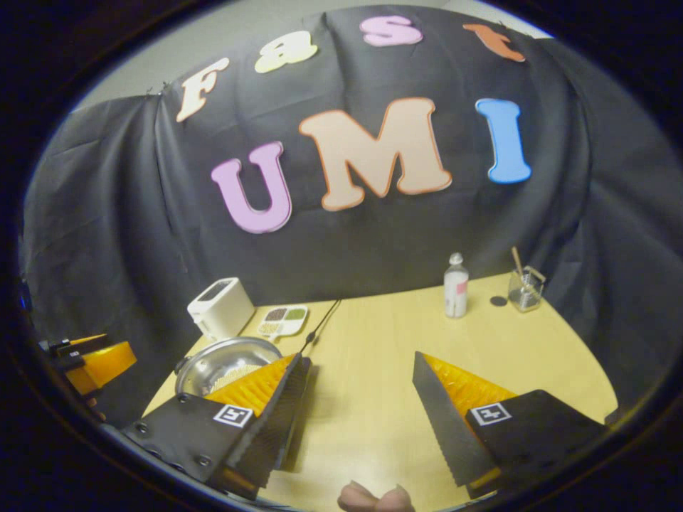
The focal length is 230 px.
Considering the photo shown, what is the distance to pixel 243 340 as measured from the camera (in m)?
0.476

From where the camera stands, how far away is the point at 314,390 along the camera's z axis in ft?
1.379

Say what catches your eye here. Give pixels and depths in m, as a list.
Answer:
- wooden table (373, 398): 0.369 m
- small bottle (456, 286): 0.491 m
- pot (217, 359): 0.456 m
- stick (518, 261): 0.503 m

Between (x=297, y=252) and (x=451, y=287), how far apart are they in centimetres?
46.1

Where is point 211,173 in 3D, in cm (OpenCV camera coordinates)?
(-40.7, -28.8, 58.0)

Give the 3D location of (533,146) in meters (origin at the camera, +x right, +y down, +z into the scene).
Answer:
(0.572, -0.392, 0.422)

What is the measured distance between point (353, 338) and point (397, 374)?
0.180m

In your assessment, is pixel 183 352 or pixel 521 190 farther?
pixel 183 352

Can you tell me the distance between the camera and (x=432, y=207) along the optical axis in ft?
1.907

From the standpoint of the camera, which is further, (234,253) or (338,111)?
(234,253)

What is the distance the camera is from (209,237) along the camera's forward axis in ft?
2.262

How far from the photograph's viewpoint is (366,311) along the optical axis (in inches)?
26.26

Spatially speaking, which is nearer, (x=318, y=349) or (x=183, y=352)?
(x=318, y=349)

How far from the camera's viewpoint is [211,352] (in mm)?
455

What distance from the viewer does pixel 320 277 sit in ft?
2.418

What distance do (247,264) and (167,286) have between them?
1.236 ft

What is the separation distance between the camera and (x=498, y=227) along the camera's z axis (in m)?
0.568

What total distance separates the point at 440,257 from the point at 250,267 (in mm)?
621
